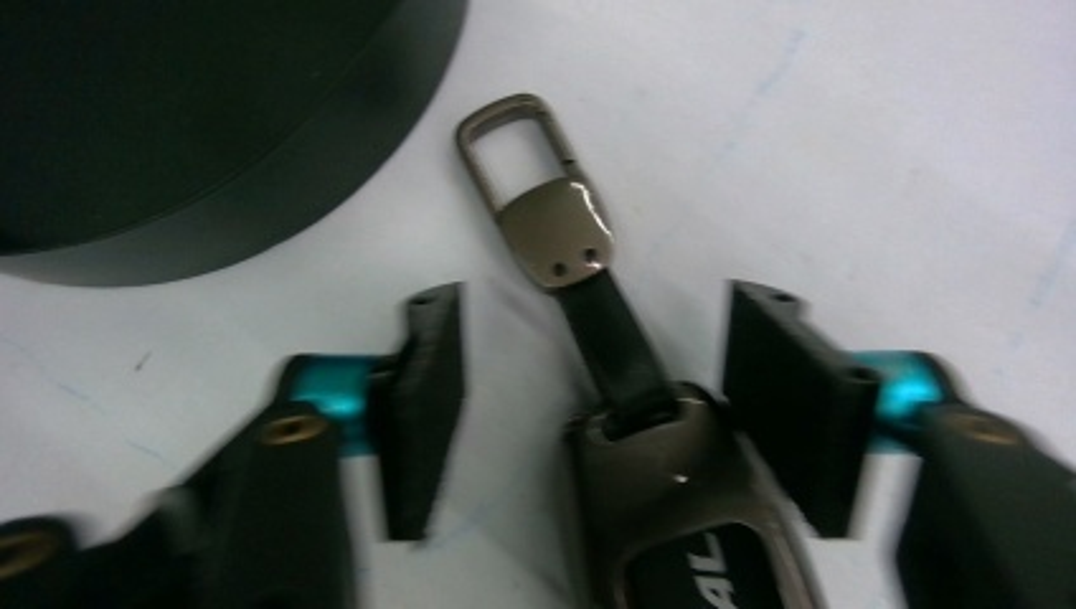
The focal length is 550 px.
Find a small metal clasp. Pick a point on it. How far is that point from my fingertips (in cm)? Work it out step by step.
Where the fingertips would meet: pixel (580, 336), depth ~ 11.2 cm
Small metal clasp: pixel (551, 222), depth ~ 10.9 cm
Forward = object depth - fingertip depth = 10.9 - 11.2 = -0.3 cm
Right of the fingertips ~ -0.6 cm
Down from the fingertips ~ -2.3 cm
Distance = sqrt(forward**2 + right**2 + down**2) = sqrt((-0.3)**2 + (-0.6)**2 + (-2.3)**2) = 2.4 cm
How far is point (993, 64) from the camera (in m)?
0.125
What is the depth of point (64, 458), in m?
0.110
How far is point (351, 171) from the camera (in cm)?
11.1
